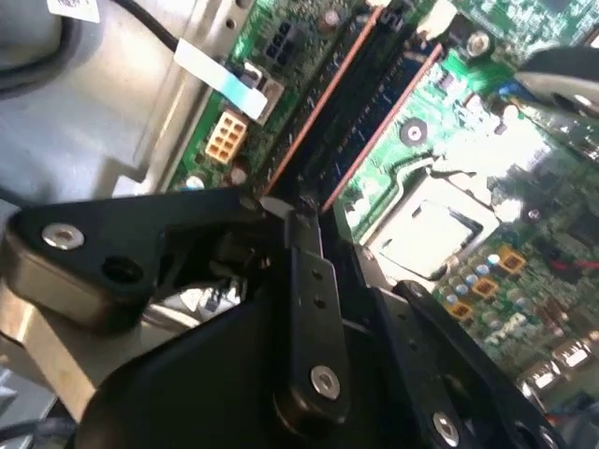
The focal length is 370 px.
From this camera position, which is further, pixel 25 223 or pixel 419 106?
pixel 419 106

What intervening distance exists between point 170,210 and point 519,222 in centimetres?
16.4

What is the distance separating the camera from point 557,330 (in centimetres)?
21.4

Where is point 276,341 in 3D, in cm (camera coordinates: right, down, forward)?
(-0.4, 2.4, 7.5)

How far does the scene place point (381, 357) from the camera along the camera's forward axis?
0.264ft

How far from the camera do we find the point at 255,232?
0.345 ft

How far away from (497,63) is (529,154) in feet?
0.146

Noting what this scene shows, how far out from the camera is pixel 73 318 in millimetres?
65

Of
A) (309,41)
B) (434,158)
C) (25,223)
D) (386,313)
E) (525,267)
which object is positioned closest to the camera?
(25,223)

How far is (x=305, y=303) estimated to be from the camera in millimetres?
80

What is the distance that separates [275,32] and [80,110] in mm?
98

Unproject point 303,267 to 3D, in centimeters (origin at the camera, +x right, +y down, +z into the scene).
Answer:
(0.1, 1.1, 9.4)

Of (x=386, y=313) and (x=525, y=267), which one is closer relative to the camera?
(x=386, y=313)

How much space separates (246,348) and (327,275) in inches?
1.28

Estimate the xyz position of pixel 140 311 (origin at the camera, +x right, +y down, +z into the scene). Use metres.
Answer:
(-0.029, 0.016, 0.068)

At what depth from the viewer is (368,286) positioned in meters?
0.101

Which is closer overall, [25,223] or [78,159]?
[25,223]

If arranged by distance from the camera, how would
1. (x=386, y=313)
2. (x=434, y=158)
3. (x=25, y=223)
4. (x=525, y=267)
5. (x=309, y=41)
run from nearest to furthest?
(x=25, y=223)
(x=386, y=313)
(x=309, y=41)
(x=434, y=158)
(x=525, y=267)

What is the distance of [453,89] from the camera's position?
0.487 ft

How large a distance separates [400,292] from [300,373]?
6.2 cm

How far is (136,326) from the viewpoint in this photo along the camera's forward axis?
0.071 metres

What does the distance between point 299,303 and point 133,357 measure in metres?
0.034

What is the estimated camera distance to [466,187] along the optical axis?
167 millimetres
